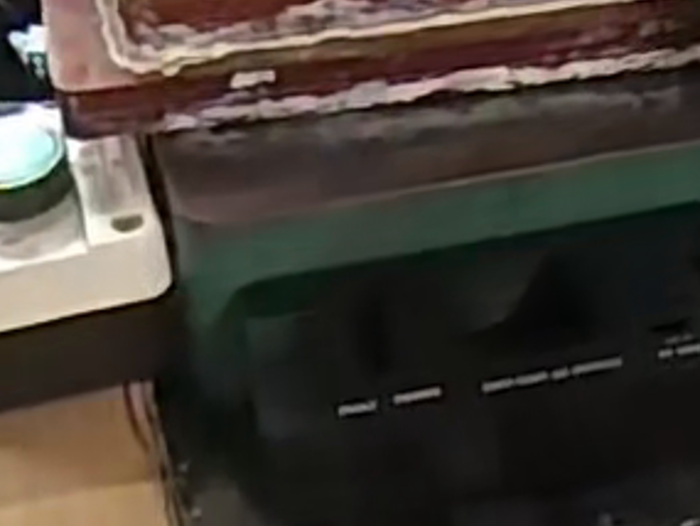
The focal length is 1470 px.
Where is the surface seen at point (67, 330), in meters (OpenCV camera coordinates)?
(-0.076, 0.018, 0.419)

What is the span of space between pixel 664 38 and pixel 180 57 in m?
0.137

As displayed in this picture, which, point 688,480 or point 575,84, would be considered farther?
point 575,84

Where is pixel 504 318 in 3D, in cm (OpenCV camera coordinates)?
(4.1, 1.5, 39.0)

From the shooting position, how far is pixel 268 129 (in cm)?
41.4

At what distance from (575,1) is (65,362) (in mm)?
175

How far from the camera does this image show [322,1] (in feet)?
1.331

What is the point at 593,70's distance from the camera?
16.85 inches

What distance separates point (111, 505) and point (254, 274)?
6.9cm

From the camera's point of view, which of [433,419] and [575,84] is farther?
[575,84]

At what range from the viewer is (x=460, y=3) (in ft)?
1.369

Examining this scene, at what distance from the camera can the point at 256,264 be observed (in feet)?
1.308

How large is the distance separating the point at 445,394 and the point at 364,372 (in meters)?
0.021

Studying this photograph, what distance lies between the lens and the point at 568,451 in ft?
1.223

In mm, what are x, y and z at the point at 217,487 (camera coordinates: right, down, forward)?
(-35, 60, 406)

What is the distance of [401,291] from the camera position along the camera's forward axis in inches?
15.64

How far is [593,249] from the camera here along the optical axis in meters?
0.414

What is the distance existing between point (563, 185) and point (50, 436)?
15.5 cm

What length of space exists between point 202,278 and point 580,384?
10.6 centimetres

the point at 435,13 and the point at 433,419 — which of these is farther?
the point at 435,13

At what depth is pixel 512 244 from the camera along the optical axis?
0.422m
